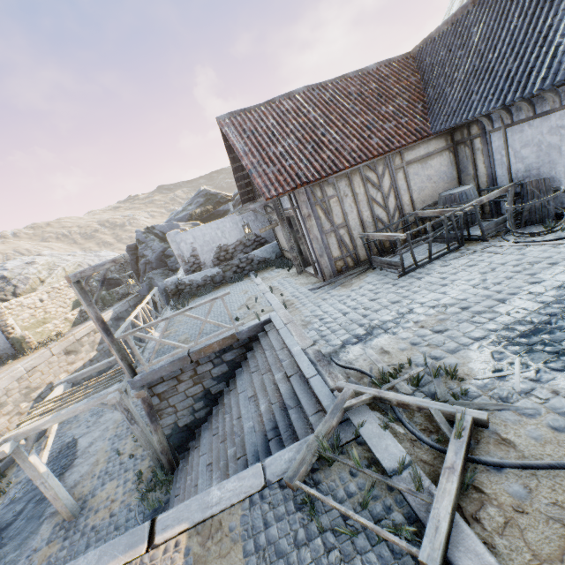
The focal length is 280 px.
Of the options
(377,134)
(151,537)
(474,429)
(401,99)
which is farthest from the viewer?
(401,99)

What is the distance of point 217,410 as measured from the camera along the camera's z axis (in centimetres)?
790

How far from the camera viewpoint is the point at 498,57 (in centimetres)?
679

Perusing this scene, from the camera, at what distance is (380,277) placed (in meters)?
7.59

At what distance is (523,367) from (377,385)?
67.6 inches

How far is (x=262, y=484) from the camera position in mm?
3260

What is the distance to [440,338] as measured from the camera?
4449 millimetres

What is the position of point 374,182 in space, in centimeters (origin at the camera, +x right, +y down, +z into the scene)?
(273, -297, 837)

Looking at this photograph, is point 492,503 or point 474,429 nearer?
point 492,503

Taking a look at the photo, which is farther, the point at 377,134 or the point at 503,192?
the point at 377,134

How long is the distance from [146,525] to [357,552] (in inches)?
97.2

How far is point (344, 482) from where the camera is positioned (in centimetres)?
296

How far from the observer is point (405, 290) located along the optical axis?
6.35 metres

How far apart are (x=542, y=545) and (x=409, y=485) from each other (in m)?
0.91

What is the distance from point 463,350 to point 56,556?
10.7 meters

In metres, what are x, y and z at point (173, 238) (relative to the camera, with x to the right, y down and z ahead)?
(-5.32, -2.13, 13.79)

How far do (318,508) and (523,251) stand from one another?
6.50 m

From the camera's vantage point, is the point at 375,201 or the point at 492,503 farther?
the point at 375,201

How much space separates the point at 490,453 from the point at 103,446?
42.4 feet

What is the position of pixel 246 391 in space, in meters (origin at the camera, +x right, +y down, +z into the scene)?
(-0.84, 2.55, 6.61)

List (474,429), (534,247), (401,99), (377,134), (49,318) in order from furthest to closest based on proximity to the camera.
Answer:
(49,318) → (401,99) → (377,134) → (534,247) → (474,429)

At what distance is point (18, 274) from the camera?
2425 centimetres

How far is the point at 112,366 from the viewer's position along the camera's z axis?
17719 mm
